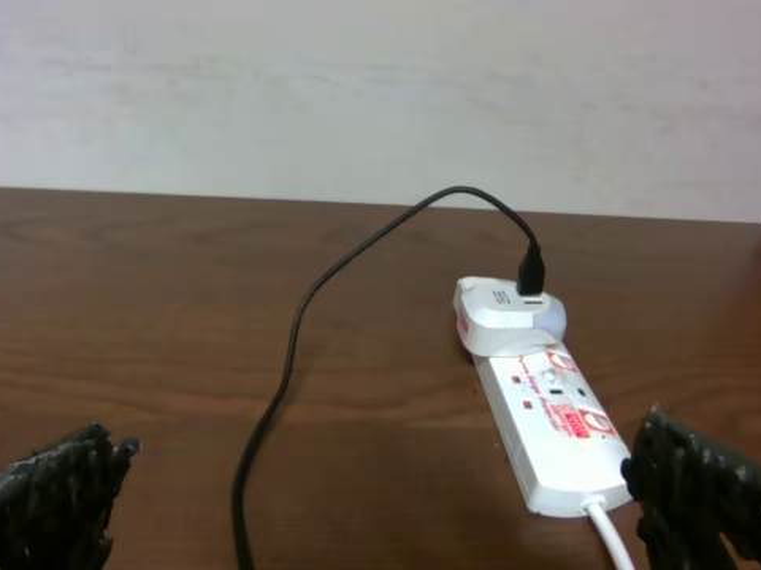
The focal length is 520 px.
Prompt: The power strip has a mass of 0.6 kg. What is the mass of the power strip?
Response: The mass of the power strip is 0.6 kg.

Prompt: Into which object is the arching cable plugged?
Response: The adapter on the power strip

Prompt: Where's the white adapter at pixel column 508, row 314 relative to the claw, left or right?
Response: Right.

Prompt: How far is the white adapter at pixel column 508, row 314 beyond where the jaws currently end, along the gripper axis?
Response: About 9.0 inches.

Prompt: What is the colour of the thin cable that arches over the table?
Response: Black

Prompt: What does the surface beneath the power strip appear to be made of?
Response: The surface appears to be made of wood.

